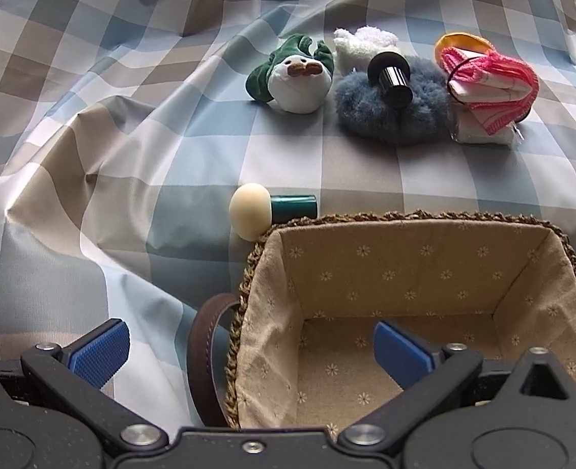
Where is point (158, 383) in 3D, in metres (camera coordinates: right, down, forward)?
(-0.064, 0.076, 0.174)

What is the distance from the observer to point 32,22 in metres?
0.384

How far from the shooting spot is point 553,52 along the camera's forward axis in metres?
0.466

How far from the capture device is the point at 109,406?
63 mm

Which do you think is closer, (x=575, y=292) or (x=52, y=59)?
(x=575, y=292)

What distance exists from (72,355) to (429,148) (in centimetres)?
29.7

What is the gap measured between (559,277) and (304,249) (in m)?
0.189

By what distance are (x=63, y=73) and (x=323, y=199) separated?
1.378ft

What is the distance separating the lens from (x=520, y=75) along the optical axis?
9.98 inches

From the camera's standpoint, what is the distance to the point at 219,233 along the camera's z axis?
26.7cm

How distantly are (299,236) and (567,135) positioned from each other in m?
0.328

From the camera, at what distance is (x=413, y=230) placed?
0.797ft

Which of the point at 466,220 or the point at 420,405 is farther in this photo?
the point at 466,220

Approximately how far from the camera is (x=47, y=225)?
204mm

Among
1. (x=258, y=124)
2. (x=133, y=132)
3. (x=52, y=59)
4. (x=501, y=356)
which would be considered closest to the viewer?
(x=501, y=356)

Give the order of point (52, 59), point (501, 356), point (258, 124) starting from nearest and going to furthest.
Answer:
point (501, 356)
point (258, 124)
point (52, 59)

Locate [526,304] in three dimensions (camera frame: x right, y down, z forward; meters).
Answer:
(0.187, 0.053, 0.250)

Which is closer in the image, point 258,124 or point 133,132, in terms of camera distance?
point 133,132

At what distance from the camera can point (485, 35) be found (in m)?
0.474

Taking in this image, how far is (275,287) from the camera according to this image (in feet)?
0.793

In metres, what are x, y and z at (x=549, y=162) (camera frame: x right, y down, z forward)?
(0.248, -0.066, 0.291)

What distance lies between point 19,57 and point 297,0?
43.3 cm

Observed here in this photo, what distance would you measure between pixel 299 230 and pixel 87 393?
0.604 feet
